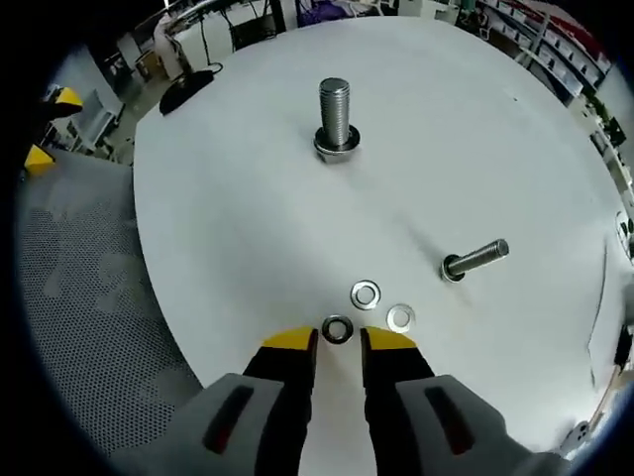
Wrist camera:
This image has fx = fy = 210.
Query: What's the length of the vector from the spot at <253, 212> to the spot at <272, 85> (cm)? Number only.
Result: 18.6
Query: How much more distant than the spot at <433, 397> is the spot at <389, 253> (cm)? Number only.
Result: 9.1
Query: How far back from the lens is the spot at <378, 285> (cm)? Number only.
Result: 13.1
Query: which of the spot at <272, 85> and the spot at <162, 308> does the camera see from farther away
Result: spot at <272, 85>
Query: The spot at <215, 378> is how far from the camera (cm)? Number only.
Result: 11.3
